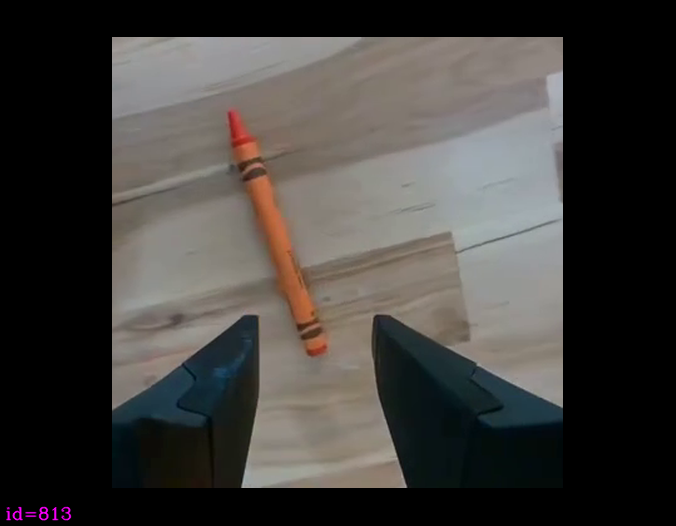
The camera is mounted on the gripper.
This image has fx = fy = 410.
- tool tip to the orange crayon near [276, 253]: 4.4 centimetres
